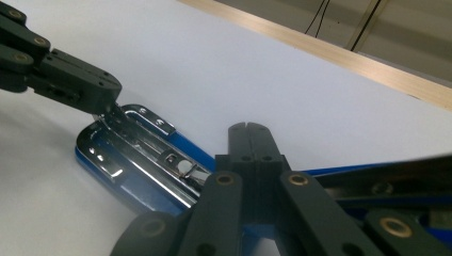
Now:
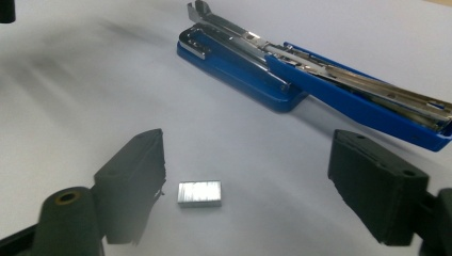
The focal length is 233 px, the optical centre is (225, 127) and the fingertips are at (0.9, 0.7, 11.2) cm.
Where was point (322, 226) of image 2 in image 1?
out of view
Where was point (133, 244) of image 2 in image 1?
out of view
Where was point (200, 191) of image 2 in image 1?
out of view
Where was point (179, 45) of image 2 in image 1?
[78, 152]
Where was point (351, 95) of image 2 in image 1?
out of view
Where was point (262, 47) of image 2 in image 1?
[186, 175]
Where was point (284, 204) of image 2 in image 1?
out of view
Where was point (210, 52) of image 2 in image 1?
[121, 173]
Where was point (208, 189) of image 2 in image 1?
out of view
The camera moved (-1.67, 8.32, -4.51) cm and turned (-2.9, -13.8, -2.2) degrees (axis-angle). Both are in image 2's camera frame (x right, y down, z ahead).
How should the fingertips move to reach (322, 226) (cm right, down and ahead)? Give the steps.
Match in image 1: out of view, so can't triangulate
Depth ≈ 12.1 cm
Right of the camera = (x − centre x) × depth / focal length = (322 − 225) × 12.1 / 233 = 5.0 cm
Down from the camera = (y − centre y) × depth / focal length = (226 − 127) × 12.1 / 233 = 5.1 cm
Offset = (right, down, depth) − fingertips = (5.0, 5.1, 12.1) − (0.9, 0.7, 11.2) = (4.1, 4.4, 0.9) cm
Between the fingers? no
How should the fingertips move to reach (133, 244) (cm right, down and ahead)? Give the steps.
Match in image 1: out of view, so can't triangulate
Depth ≈ 12.1 cm
Right of the camera = (x − centre x) × depth / focal length = (133 − 225) × 12.1 / 233 = -4.8 cm
Down from the camera = (y − centre y) × depth / focal length = (244 − 127) × 12.1 / 233 = 6.1 cm
Offset = (right, down, depth) − fingertips = (-4.8, 6.1, 12.1) − (0.9, 0.7, 11.2) = (-5.7, 5.4, 0.9) cm
Between the fingers? no
